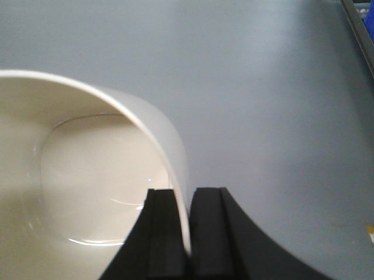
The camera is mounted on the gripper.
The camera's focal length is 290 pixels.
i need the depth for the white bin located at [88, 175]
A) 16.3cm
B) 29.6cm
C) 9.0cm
A
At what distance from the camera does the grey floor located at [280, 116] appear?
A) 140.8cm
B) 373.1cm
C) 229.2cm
A
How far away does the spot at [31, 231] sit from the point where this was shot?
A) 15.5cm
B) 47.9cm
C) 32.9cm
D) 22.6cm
A
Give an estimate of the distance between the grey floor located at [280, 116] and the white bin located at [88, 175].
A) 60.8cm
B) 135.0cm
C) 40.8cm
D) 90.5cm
B
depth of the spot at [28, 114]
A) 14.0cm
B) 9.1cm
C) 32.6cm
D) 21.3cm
A
